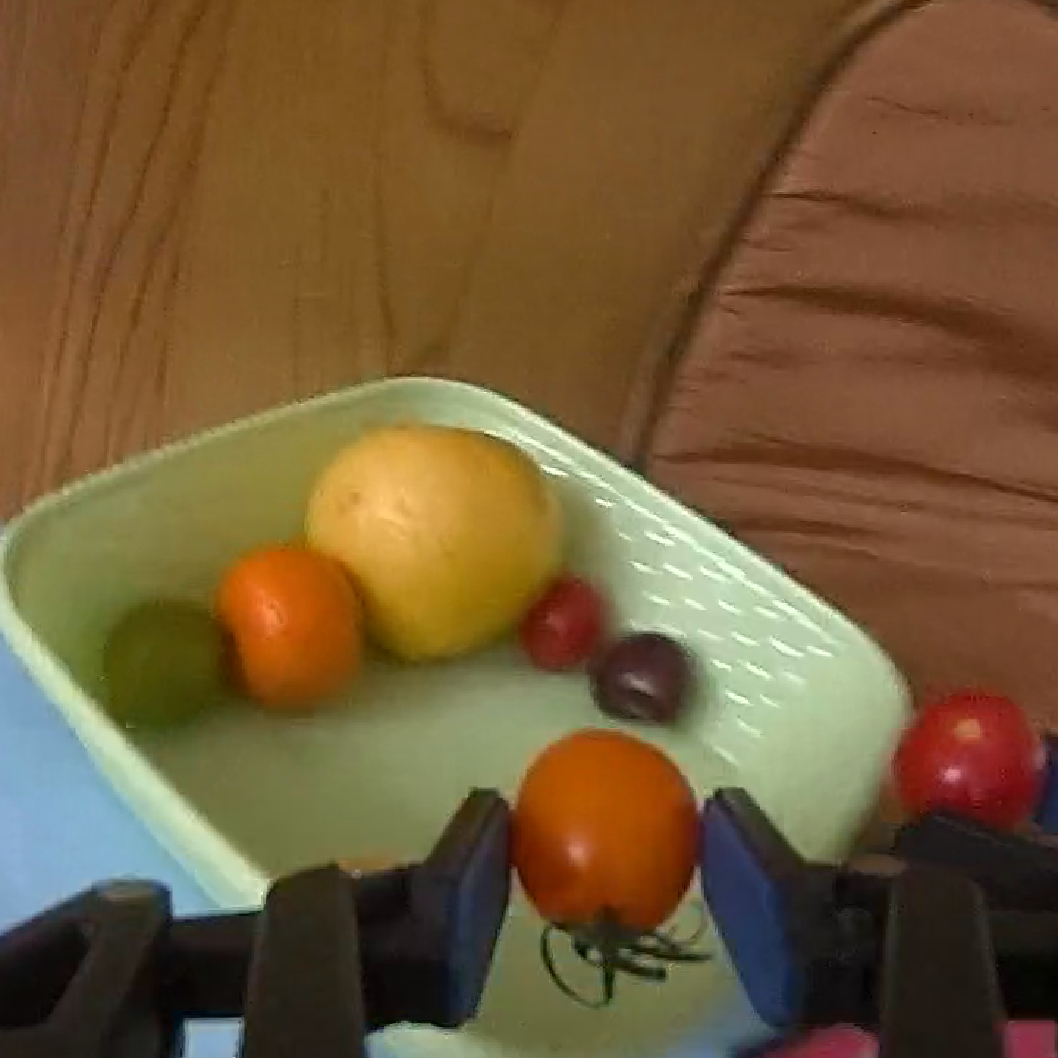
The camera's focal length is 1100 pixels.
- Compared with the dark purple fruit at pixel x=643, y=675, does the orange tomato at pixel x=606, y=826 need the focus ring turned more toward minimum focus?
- Yes
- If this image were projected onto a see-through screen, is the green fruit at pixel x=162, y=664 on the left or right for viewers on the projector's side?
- Left
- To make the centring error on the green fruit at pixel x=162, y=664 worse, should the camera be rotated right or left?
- Right
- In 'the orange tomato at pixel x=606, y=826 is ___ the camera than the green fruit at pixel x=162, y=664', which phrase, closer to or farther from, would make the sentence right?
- Closer to
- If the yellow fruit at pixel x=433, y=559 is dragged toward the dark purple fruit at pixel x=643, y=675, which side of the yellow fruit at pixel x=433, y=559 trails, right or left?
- Left
